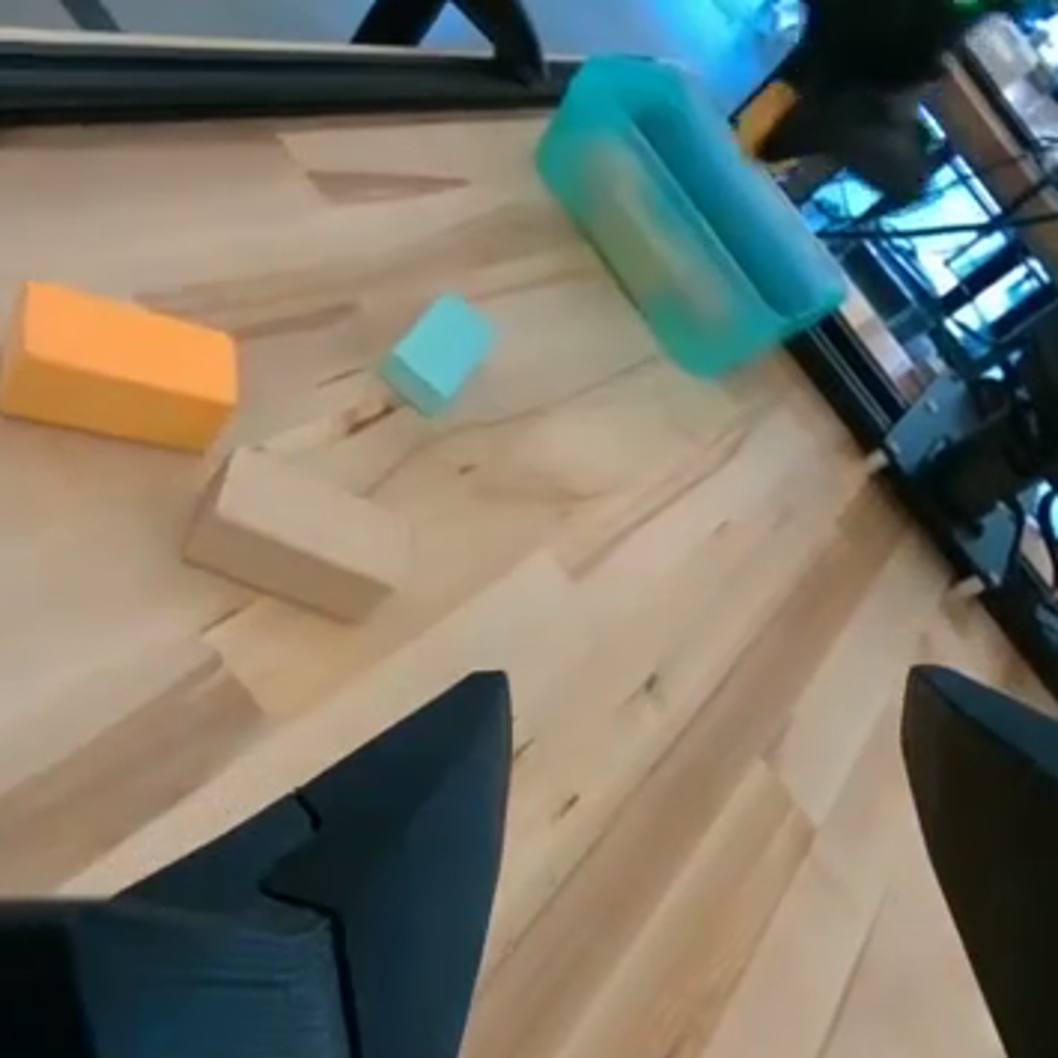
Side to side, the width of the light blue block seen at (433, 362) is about 29 mm.
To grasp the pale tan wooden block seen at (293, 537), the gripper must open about 38 mm.
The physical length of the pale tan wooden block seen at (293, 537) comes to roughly 63 mm.
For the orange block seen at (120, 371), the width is 39 mm.
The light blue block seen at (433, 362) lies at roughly 398 mm from the camera.
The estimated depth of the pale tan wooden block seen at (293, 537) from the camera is 296 mm.
